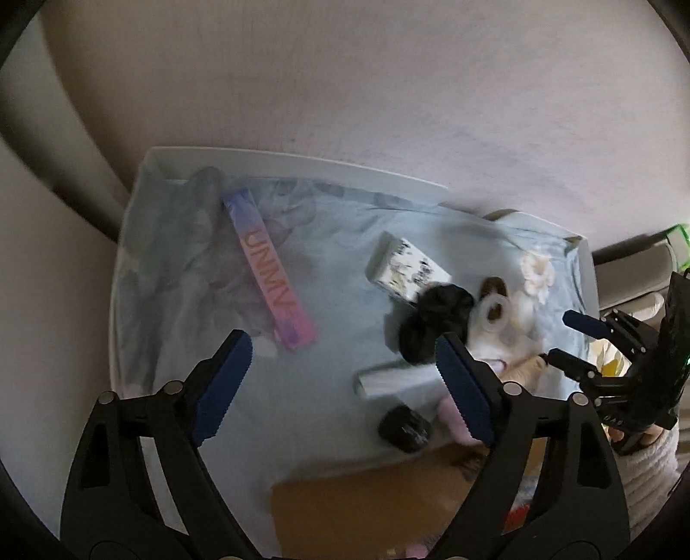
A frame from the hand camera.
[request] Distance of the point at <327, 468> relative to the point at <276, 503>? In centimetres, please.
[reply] Around 5.8 cm
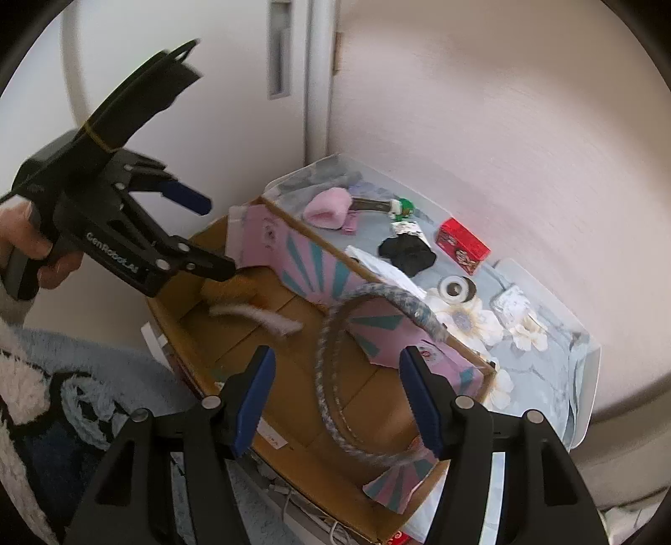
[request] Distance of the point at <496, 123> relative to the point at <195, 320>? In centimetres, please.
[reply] Around 47.5 cm
